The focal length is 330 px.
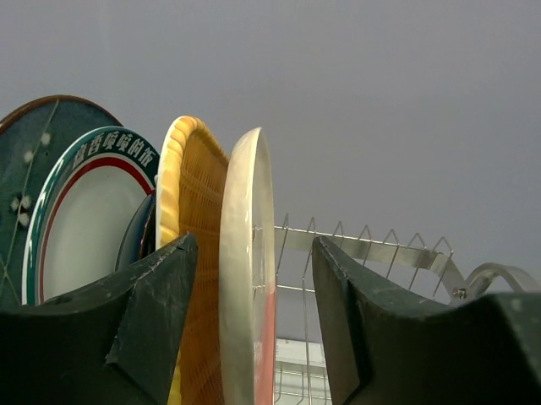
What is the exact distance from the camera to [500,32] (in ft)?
1.182

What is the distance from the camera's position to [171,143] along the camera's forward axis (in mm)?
160

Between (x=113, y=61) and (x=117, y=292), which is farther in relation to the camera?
(x=113, y=61)

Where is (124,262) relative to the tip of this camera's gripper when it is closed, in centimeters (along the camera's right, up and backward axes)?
(-8.2, -1.9, -5.8)

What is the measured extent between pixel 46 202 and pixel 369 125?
0.369 metres

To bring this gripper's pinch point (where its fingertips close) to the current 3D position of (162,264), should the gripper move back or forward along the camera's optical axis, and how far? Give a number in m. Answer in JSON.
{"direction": "back", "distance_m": 0.041}

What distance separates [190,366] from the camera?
15.5cm

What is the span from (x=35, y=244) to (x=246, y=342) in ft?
0.352

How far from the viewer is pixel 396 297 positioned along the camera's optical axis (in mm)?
79

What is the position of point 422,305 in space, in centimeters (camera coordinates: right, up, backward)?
(3.4, -2.1, -7.0)

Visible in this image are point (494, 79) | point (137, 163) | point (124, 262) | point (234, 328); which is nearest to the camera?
point (234, 328)

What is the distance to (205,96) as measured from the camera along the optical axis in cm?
40.7

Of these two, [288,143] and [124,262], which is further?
[288,143]

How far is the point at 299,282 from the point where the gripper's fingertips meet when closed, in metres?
0.452

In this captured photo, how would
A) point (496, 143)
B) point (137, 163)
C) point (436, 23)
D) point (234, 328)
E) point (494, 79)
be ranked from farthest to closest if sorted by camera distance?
1. point (496, 143)
2. point (494, 79)
3. point (436, 23)
4. point (137, 163)
5. point (234, 328)

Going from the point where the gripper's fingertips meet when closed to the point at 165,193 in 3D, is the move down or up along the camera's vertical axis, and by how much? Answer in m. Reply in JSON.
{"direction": "up", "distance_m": 0.022}

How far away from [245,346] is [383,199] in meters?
0.388

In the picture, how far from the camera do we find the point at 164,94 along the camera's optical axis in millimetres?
407

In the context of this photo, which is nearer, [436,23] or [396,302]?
[396,302]

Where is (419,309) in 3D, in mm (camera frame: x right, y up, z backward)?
(32, -21, -67)

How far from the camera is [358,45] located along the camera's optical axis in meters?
0.372

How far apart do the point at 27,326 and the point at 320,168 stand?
1.395 feet

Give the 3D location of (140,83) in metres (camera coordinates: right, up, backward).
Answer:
(-0.150, 0.148, -0.401)

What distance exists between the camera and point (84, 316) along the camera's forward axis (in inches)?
2.48

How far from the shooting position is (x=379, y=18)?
0.357 meters

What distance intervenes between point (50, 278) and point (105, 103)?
0.308m

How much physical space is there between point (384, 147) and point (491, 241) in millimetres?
250
